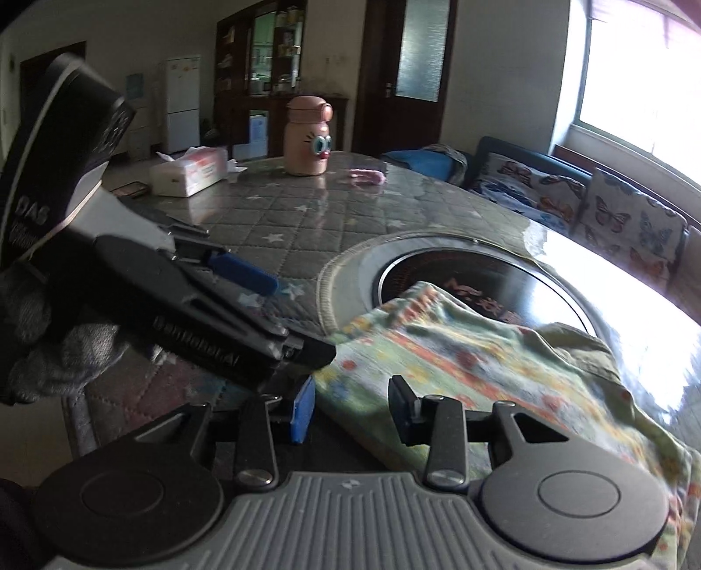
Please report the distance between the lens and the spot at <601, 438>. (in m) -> 0.153 m
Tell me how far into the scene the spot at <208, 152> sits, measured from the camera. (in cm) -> 50.1 cm
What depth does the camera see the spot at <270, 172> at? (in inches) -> 23.6 in
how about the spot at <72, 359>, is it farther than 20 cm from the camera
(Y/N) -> N
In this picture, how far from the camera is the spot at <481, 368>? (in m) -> 0.203 m
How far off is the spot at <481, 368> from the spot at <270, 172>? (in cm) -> 55.7 cm
